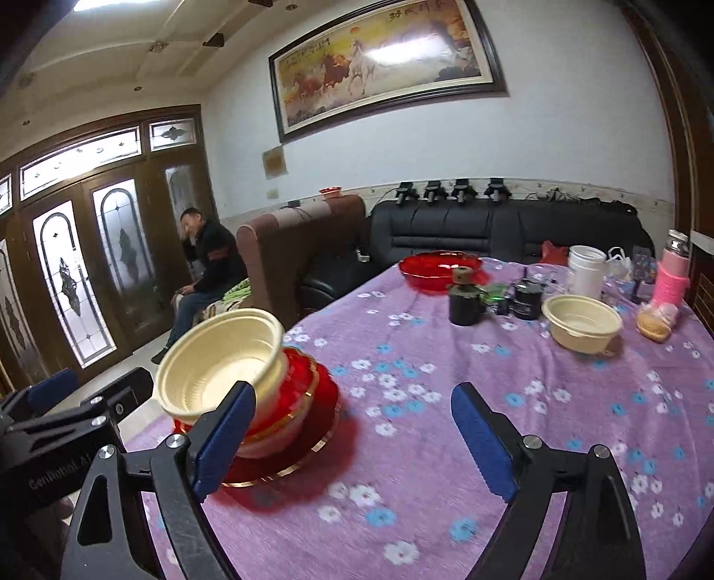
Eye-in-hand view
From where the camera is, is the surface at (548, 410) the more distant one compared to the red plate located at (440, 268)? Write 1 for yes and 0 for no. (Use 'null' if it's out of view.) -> 0
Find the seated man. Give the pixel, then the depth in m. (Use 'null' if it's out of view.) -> (205, 263), 1.88 meters
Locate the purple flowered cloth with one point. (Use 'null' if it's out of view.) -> (446, 446)
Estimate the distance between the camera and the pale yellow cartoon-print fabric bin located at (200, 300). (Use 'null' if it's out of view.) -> null
